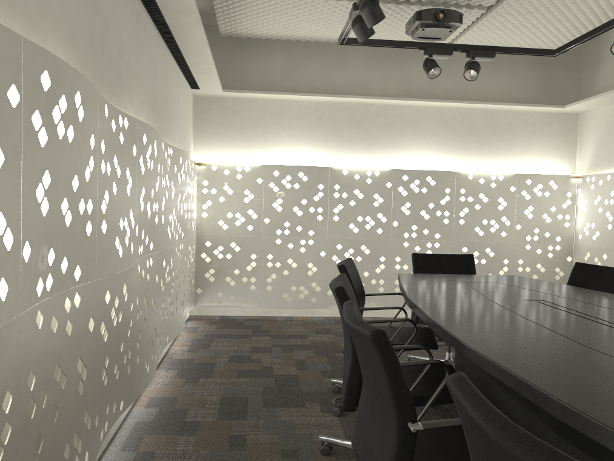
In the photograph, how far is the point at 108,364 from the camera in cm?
205

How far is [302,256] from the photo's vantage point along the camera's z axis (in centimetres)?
494

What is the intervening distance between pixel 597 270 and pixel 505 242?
80.9 inches

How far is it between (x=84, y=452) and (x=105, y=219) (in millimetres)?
790

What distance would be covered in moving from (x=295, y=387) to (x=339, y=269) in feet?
2.81

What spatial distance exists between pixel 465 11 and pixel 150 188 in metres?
2.68

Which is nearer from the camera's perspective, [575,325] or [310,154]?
[575,325]

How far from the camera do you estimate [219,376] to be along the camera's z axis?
3.23m

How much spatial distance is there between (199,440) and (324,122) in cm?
336

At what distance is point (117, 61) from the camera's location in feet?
7.56

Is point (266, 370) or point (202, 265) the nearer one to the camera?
point (266, 370)

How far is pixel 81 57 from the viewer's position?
6.03ft

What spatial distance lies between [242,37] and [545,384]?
444 cm

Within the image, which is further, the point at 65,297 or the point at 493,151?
the point at 493,151

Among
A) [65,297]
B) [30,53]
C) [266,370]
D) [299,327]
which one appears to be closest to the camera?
[30,53]

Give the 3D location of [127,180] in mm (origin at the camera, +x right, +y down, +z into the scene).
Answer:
(-763, -213, 2285)

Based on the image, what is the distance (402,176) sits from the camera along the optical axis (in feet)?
16.3

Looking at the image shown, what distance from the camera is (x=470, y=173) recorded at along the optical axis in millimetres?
5049

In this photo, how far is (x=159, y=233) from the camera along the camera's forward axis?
3050mm

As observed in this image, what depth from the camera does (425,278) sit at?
2978 mm

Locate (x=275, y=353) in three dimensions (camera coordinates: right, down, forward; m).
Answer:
(-0.22, 0.86, 3.77)

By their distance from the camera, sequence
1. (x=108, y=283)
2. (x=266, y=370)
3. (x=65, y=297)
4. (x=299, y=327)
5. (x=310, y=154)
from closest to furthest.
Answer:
(x=65, y=297) → (x=108, y=283) → (x=266, y=370) → (x=299, y=327) → (x=310, y=154)

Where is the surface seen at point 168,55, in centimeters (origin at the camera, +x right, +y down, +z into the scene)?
(-91, -116, 355)
